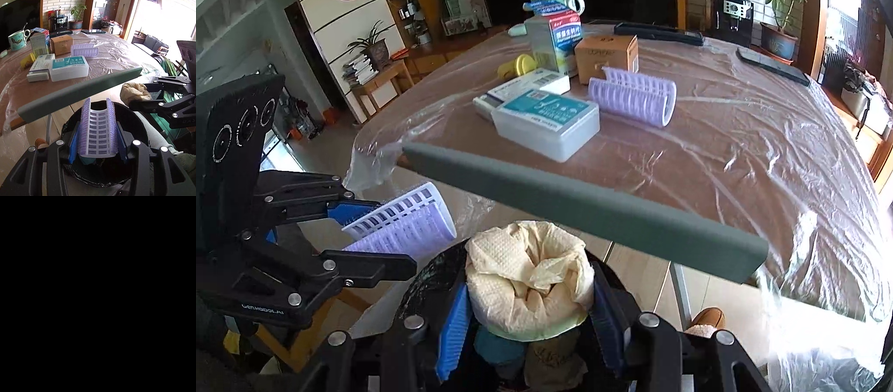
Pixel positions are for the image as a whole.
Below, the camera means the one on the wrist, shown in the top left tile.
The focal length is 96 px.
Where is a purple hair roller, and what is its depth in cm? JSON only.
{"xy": [98, 133], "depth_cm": 8.9}
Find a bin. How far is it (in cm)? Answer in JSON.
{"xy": [137, 119], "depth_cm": 26.4}
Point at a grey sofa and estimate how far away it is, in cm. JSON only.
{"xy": [155, 43], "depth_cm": 188.6}
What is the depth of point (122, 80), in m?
0.208
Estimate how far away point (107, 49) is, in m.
0.303
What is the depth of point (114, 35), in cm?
46.1
